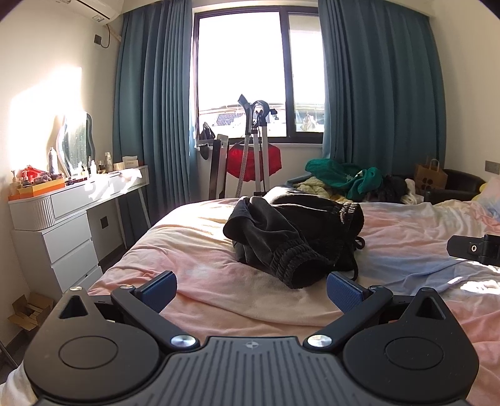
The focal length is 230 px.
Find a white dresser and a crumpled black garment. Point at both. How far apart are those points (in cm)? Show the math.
White dresser: at (62, 225), depth ≈ 88.4 cm
Crumpled black garment: at (294, 231), depth ≈ 39.1 cm
Difference in the image plane ≈ 102.1 cm
Depth difference = 88.4 − 39.1 = 49.3 cm
Straight-line distance = √(difference in the image plane² + depth difference²) = √(102.1² + 49.3²) = 113.4 cm
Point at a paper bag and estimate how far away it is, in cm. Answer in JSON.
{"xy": [431, 175], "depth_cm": 146.8}
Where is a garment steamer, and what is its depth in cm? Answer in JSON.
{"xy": [256, 147], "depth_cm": 140.8}
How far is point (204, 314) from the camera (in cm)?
32.6
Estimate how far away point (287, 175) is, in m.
1.906
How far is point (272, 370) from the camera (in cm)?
5.0
